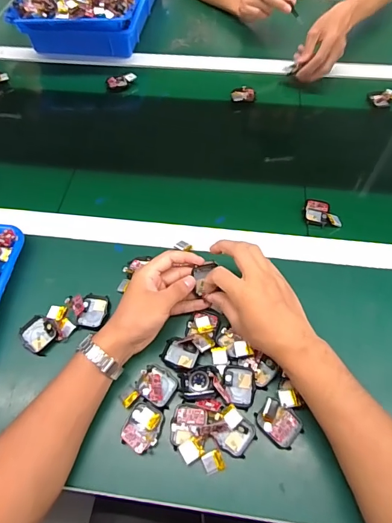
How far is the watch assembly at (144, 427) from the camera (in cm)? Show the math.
Opposite edges: (155, 407), (133, 451)
Physical span ≈ 5.5 cm
Apparent span = sqrt((155 - 133)^2 + (451 - 407)^2) = 49 px
Focal length ≈ 380 px
Depth = focal length * physical span / apparent span = 380 * 5.5 / 49 = 42.7 cm
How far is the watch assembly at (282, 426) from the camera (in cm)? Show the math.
Opposite edges: (259, 410), (296, 437)
Physical span ≈ 5.1 cm
Apparent span = sqrt((296 - 259)^2 + (437 - 410)^2) = 46 px
Depth = focal length * physical span / apparent span = 380 * 5.1 / 46 = 42.1 cm
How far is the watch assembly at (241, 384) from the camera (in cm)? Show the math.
Opposite edges: (239, 365), (239, 408)
Physical span ≈ 5.0 cm
Apparent span = 408 - 365 = 43 px
Depth = focal length * physical span / apparent span = 380 * 5.0 / 43 = 44.2 cm
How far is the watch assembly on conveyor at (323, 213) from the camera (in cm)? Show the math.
Opposite edges: (303, 216), (341, 222)
Physical span ≈ 5.9 cm
Apparent span = sqrt((341 - 303)^2 + (222 - 216)^2) = 38 px
Depth = focal length * physical span / apparent span = 380 * 5.9 / 38 = 59.0 cm
